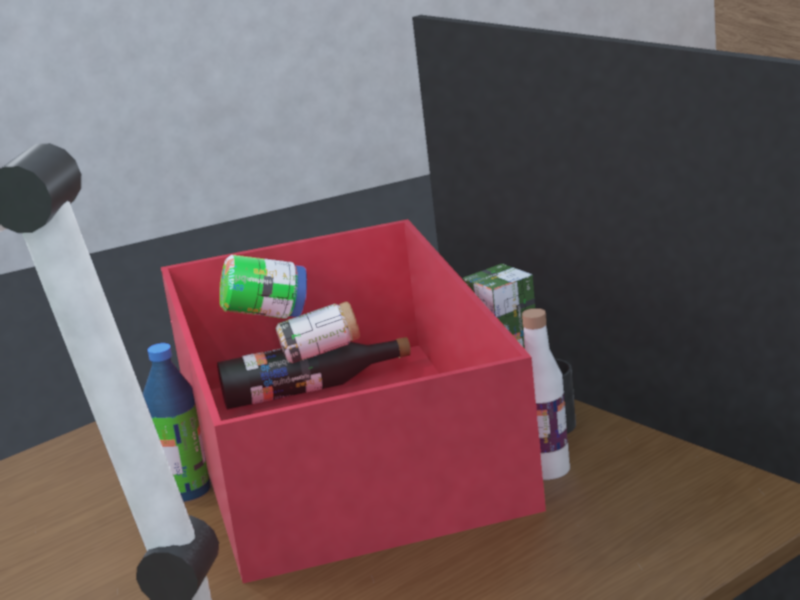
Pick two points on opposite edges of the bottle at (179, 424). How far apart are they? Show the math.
True size ≈ 22.5 cm
Edge pixels: (150, 347), (205, 492)
Apparent size = √((205 - 150)² + (492 - 347)²) = 155 px
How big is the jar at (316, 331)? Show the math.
True size ≈ 12.0 cm
Edge pixels: (281, 344), (355, 319)
Apparent size = √((355 - 281)² + (344 - 319)²) = 78 px
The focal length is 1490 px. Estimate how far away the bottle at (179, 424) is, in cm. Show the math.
Distance = focal length · true size / apparent size = 1490 · 22.5 / 155 = 216.3 cm
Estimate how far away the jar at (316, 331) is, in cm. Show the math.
Distance = focal length · true size / apparent size = 1490 · 12.0 / 78 = 229.2 cm
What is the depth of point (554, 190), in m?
2.434
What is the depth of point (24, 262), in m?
5.260
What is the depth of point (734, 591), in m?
1.743
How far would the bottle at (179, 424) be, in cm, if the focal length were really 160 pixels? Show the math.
Distance = focal length · true size / apparent size = 160 · 22.5 / 155 = 23.2 cm
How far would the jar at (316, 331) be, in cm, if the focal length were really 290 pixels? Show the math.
Distance = focal length · true size / apparent size = 290 · 12.0 / 78 = 44.6 cm
